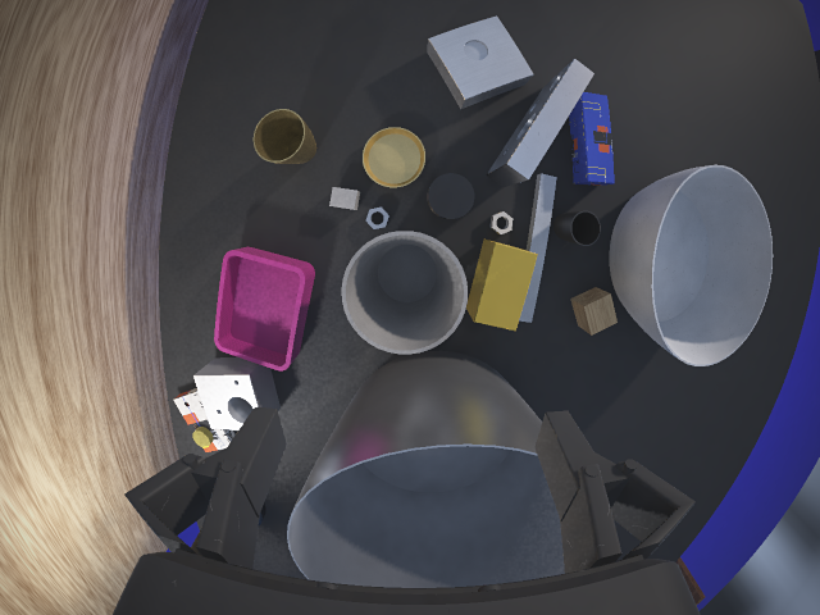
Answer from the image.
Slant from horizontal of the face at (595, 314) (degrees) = 0
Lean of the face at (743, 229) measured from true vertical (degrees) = 7
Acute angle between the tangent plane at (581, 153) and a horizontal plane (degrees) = 88
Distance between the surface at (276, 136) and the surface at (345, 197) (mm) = 89
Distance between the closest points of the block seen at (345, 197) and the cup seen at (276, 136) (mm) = 36
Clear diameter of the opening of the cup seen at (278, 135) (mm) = 44
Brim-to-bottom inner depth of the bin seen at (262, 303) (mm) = 29
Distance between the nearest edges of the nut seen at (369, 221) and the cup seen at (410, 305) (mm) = 16
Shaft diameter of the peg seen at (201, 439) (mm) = 26
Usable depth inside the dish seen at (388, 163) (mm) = 9
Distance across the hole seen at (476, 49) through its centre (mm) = 23
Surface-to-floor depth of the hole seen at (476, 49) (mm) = 4
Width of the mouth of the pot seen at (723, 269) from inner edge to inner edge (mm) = 189
